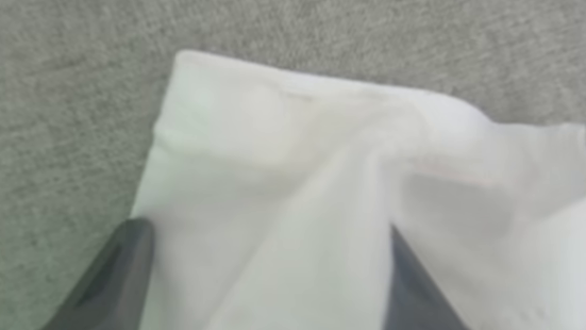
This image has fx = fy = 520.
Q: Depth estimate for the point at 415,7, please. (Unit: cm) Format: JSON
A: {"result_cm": 11.3}
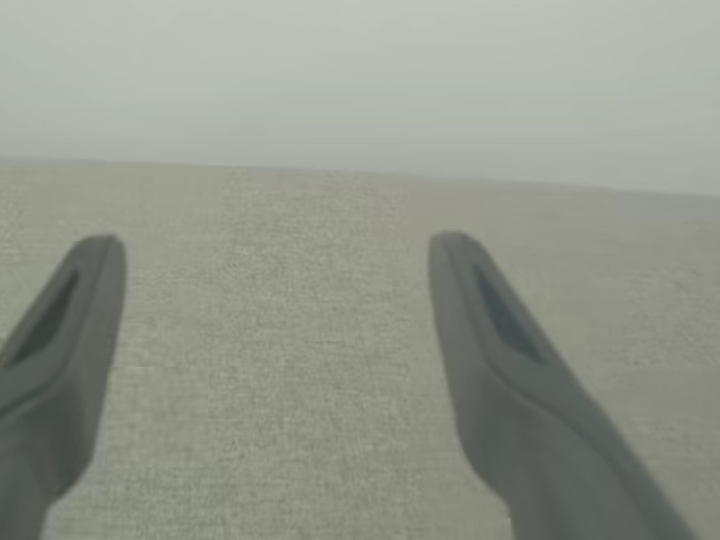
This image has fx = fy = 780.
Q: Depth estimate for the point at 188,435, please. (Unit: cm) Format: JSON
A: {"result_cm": 27.3}
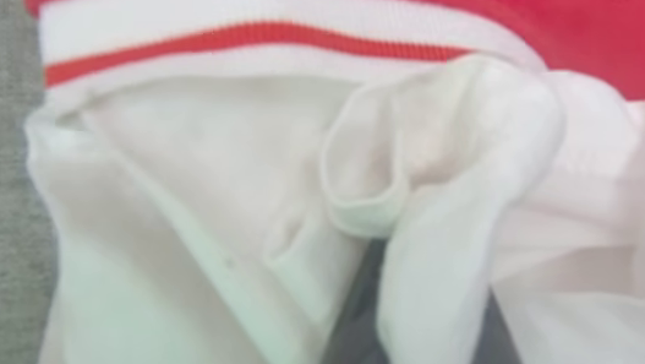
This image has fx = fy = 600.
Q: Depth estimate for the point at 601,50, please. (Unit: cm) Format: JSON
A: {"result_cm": 13.2}
